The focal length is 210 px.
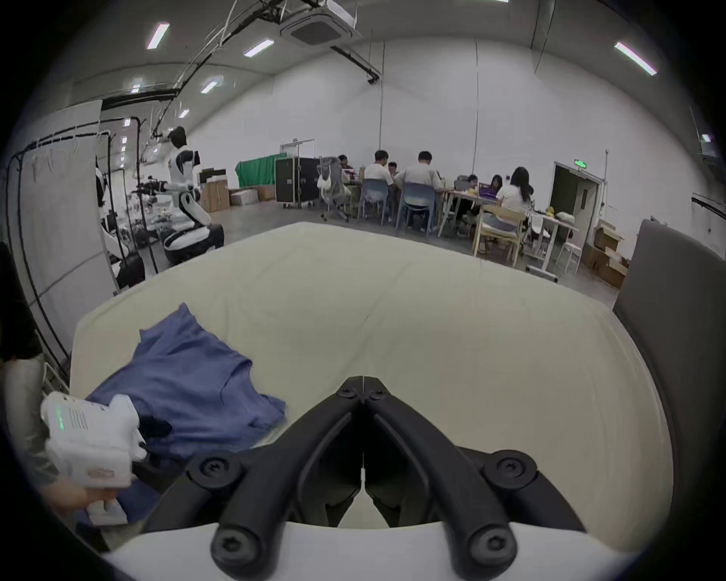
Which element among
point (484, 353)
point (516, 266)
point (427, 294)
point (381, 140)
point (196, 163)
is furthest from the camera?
point (381, 140)

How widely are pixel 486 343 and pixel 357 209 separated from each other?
4.09m

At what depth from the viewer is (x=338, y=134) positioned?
549.1 centimetres

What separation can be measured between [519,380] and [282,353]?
1.591 feet

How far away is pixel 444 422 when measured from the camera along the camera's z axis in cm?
28.1

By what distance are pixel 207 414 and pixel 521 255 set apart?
4082mm

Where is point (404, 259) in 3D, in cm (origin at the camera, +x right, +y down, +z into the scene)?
(16.9, -13.1, 86.7)

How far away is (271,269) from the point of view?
726mm

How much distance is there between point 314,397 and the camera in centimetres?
31.5

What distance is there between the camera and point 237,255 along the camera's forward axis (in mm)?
839

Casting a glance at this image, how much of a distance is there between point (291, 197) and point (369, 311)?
511.5 cm

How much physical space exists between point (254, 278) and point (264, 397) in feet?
1.52

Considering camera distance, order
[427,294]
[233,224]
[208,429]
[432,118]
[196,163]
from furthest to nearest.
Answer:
[432,118], [233,224], [196,163], [427,294], [208,429]

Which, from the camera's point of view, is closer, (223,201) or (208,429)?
(208,429)

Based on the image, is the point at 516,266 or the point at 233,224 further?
the point at 233,224

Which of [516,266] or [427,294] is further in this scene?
[516,266]

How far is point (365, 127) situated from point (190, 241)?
566.8 centimetres

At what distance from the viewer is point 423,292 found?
0.63 metres

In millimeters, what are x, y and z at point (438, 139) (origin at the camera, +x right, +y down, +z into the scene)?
(1913, -3852, 4378)

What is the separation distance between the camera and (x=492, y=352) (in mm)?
415

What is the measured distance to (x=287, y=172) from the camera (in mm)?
4482

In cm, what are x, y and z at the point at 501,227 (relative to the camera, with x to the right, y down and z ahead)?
(163.5, -75.1, 212.0)

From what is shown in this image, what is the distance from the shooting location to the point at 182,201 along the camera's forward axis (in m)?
1.63
